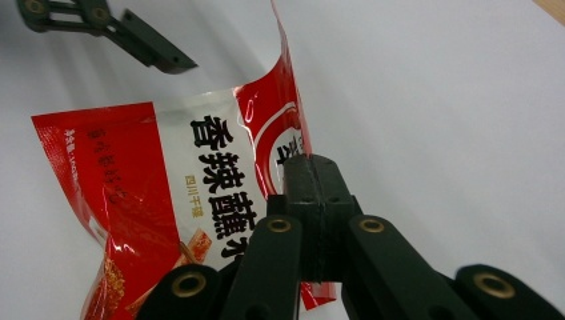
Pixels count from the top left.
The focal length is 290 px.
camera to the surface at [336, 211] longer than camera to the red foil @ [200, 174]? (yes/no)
No.
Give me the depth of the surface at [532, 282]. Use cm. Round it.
Estimated at 18 cm.
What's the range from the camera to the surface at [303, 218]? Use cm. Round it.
That's 8 cm.
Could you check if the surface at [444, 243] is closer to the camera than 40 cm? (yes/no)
Yes.
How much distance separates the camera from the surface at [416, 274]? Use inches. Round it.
2 in, roughly.
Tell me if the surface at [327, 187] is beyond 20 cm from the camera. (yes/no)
No.
